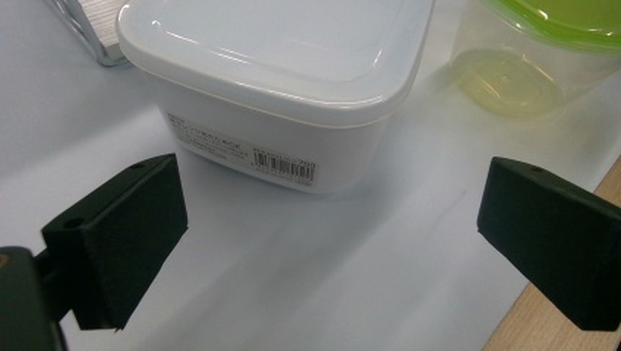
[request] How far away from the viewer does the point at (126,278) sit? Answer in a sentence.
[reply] The depth of the point at (126,278) is 69 mm.
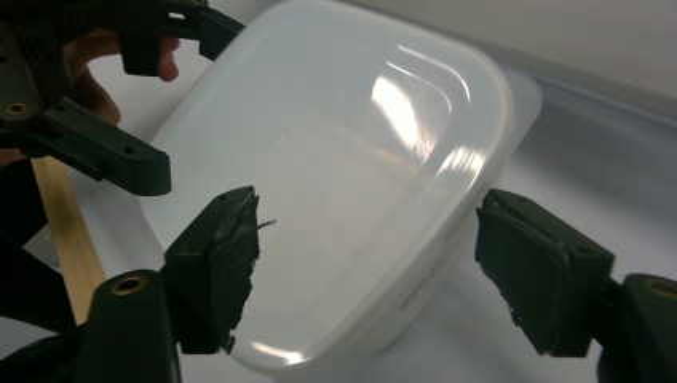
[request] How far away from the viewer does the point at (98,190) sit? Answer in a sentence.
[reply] The depth of the point at (98,190) is 258 mm.
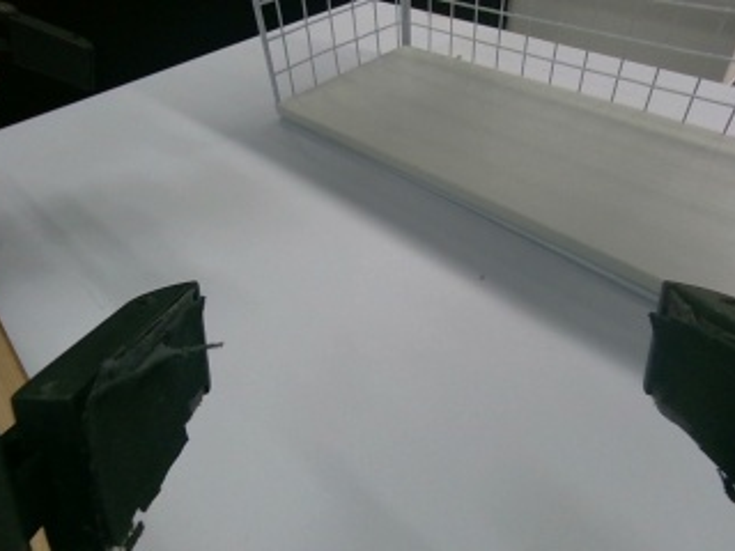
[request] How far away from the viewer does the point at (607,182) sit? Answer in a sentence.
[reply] The depth of the point at (607,182) is 288 mm.
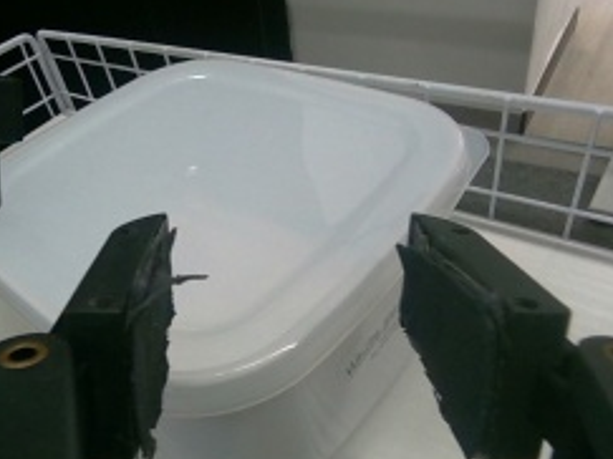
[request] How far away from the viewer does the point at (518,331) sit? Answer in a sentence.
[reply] The depth of the point at (518,331) is 67 mm.
